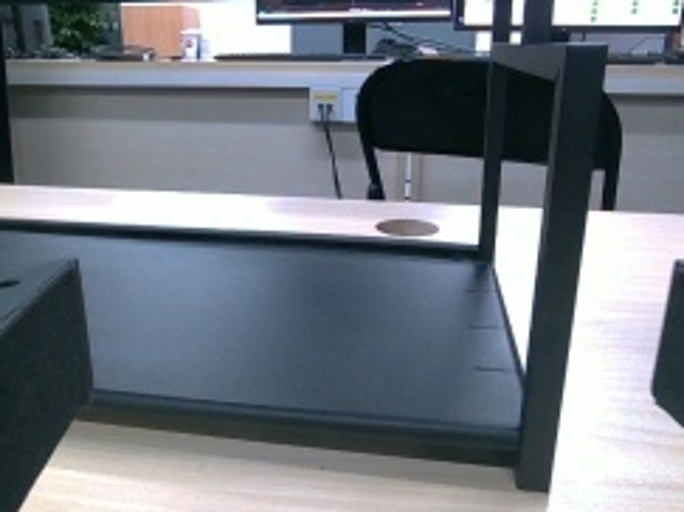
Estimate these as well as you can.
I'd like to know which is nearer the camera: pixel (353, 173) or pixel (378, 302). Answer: Pixel (378, 302)
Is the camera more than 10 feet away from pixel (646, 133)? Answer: No
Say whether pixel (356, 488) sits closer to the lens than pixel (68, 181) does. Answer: Yes
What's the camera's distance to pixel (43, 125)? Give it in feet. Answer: 5.6 feet
